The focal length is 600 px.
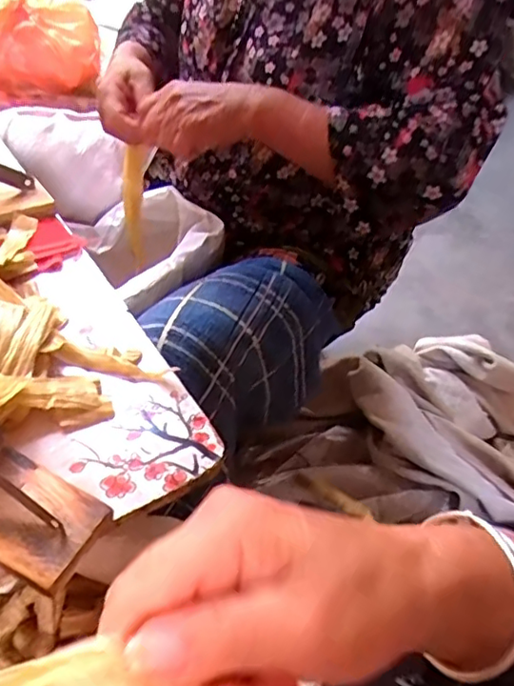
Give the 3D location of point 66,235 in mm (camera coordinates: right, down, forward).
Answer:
(-185, -104, 579)

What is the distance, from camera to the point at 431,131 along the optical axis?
0.56m

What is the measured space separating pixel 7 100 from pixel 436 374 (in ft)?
2.69

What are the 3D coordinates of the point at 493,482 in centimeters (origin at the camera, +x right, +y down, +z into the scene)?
(32.1, 19.0, 81.2)

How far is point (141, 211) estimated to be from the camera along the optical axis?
31.63 inches

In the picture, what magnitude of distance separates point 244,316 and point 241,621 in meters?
0.44

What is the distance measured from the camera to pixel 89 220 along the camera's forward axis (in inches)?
32.28

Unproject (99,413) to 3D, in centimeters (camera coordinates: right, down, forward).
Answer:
(-11.6, 5.2, 44.0)

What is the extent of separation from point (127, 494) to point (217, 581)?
0.23 metres

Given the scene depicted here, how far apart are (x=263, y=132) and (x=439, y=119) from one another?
0.17 meters

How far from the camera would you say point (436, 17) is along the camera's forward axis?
0.55 m

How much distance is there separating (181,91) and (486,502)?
61.9 cm

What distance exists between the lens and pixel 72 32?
0.91 m

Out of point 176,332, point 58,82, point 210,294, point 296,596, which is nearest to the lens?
point 296,596

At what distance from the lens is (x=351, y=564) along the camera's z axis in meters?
0.18

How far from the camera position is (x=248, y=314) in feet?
2.01

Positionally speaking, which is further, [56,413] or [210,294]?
[210,294]

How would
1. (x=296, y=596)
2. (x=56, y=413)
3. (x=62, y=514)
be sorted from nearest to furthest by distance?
(x=296, y=596), (x=62, y=514), (x=56, y=413)

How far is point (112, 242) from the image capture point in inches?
31.87

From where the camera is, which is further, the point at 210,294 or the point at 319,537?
the point at 210,294

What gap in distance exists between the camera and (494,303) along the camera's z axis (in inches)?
47.98

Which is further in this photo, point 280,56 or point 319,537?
point 280,56

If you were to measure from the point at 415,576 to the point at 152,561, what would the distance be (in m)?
0.09
